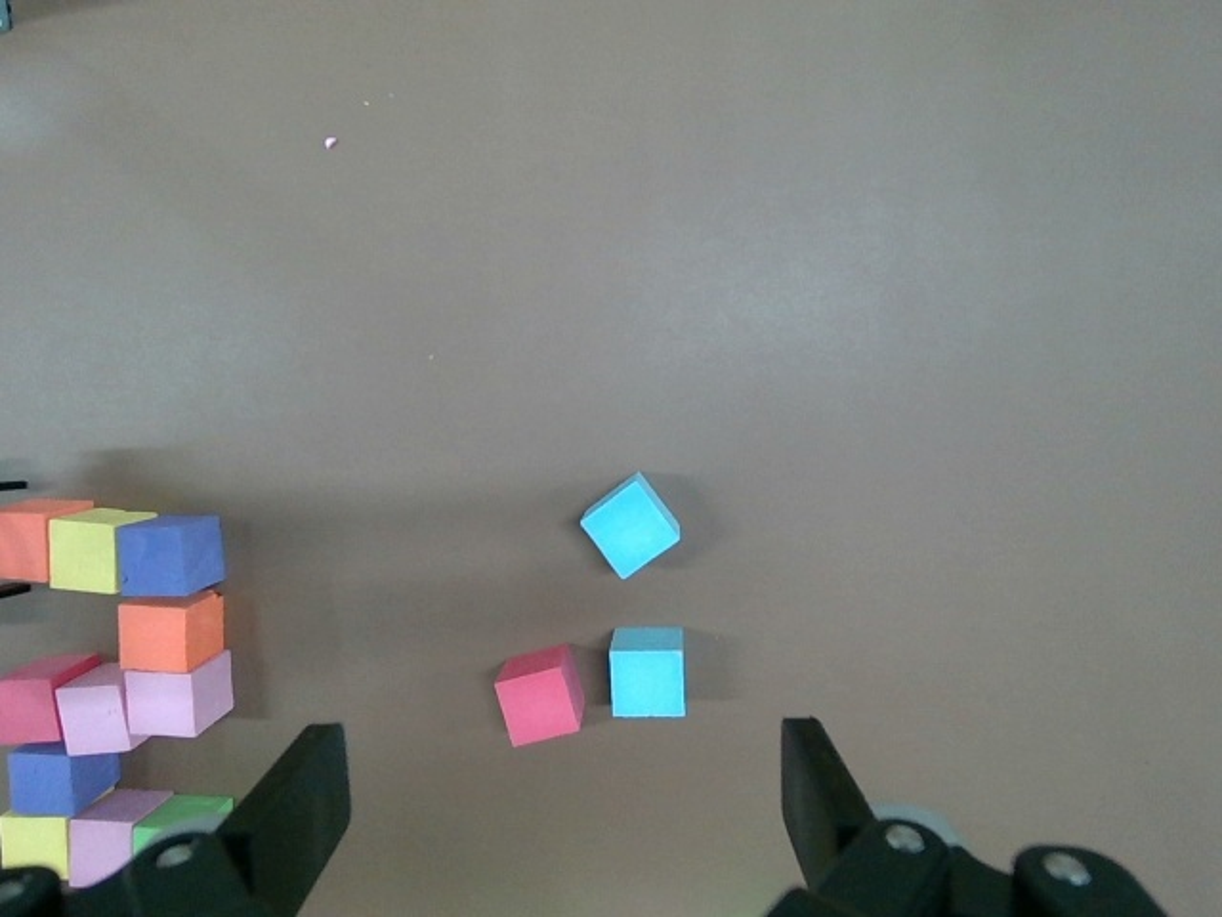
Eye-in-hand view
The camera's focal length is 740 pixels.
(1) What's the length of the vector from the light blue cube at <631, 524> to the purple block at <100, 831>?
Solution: The distance is about 566mm.
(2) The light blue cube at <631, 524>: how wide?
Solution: Approximately 64mm.
